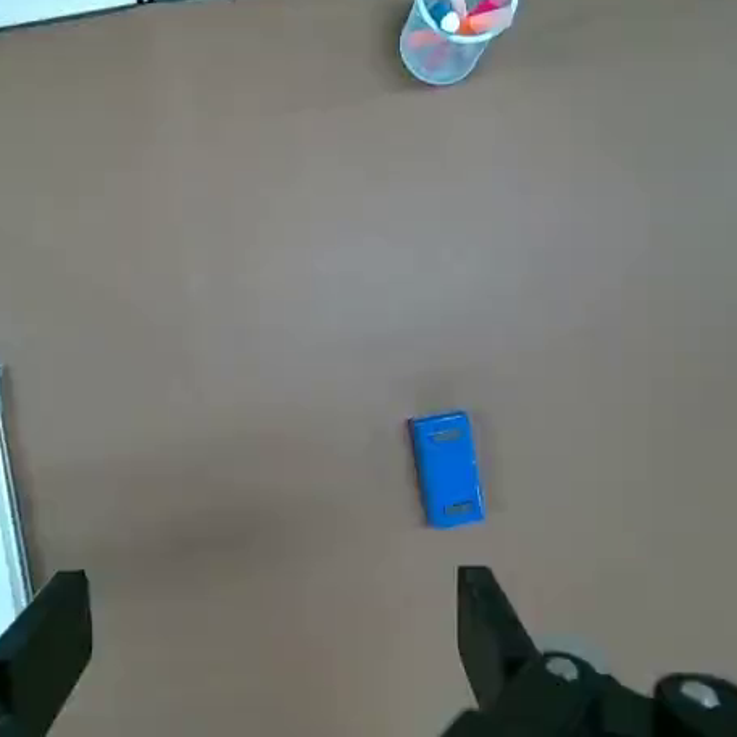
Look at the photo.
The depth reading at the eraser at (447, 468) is 60.2 cm.
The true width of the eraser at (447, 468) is 6.0 cm.
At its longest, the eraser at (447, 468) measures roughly 11.2 cm.
